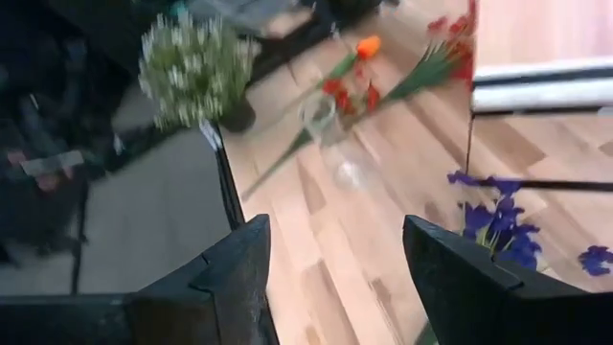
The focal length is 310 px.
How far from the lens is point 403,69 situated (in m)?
0.544

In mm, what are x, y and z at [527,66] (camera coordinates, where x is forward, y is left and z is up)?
(283, -197, 98)

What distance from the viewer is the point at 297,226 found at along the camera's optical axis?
18.51 inches

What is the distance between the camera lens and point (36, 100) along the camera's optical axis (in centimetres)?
57.1

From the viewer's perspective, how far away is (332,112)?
360 mm

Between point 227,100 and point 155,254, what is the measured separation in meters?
1.491

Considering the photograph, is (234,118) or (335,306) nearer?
(335,306)

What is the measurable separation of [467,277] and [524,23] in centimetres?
34.5

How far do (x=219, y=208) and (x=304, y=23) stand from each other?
1.196m

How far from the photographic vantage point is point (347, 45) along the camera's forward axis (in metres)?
0.630

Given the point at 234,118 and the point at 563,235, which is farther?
the point at 234,118

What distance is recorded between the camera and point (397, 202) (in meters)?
0.427

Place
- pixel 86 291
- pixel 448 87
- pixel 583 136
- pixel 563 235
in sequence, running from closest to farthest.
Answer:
pixel 563 235 → pixel 583 136 → pixel 448 87 → pixel 86 291

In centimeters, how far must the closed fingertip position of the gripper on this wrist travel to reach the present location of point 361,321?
31.1

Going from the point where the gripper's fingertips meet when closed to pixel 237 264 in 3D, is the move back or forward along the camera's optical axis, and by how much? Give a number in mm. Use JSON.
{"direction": "back", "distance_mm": 38}

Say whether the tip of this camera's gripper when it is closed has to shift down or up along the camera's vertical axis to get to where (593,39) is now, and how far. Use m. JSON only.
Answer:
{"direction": "up", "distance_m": 0.136}

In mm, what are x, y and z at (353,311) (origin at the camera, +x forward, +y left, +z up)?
(380, -51, -170)

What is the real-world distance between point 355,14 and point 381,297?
1.821 feet

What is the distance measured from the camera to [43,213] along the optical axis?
2070 mm

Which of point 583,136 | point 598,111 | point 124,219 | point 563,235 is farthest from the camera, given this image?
point 124,219

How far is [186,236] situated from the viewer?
1.650 metres

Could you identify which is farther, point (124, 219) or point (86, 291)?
point (124, 219)

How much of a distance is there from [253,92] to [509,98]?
0.517 m

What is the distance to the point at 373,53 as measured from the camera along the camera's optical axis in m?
0.580

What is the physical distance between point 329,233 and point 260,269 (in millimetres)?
360

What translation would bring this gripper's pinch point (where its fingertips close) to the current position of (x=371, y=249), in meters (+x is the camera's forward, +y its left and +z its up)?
(0.301, -0.067, -0.082)

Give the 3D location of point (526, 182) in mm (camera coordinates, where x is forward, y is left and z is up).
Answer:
(373, -259, -11)
